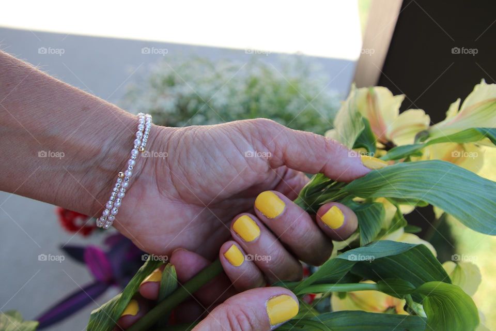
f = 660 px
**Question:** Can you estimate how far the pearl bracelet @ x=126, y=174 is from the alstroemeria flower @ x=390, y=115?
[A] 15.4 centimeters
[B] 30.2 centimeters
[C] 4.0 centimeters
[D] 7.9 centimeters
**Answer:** A

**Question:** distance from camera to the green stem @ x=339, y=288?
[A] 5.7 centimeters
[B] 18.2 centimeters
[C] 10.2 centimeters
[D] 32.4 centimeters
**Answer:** D

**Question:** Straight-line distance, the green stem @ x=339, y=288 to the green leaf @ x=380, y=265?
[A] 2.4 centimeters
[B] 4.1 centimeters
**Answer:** A

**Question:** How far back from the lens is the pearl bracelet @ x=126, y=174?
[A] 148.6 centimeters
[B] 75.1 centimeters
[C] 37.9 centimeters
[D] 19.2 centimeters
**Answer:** C

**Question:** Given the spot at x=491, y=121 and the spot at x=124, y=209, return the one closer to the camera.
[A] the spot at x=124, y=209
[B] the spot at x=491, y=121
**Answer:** B

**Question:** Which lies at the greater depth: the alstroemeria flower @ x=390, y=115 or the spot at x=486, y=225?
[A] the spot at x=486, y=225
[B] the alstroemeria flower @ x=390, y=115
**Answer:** B

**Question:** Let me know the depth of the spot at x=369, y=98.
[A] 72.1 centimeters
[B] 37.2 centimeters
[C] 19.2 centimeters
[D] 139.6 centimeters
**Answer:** B

